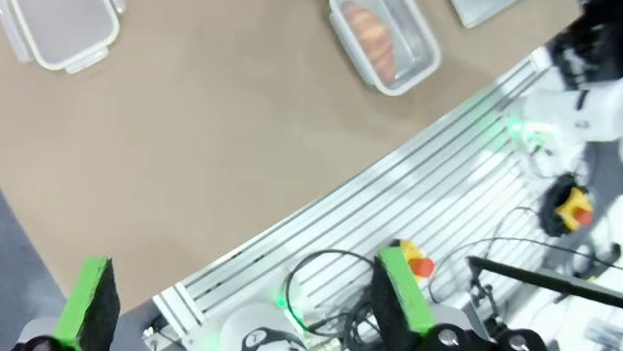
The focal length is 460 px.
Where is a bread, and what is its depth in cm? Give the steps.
Position in the image: (373, 36)
Opposite edges: (353, 2), (396, 75)
Size in the image = √((396 - 353)² + (75 - 2)²) = 85 px
Physical size ≈ 13.5 cm
Distance = focal length · physical size / size in the image = 460 · 13.5 / 85 = 73.1 cm
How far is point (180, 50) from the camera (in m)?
0.659
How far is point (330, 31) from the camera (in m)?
0.708
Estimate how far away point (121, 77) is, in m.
0.641
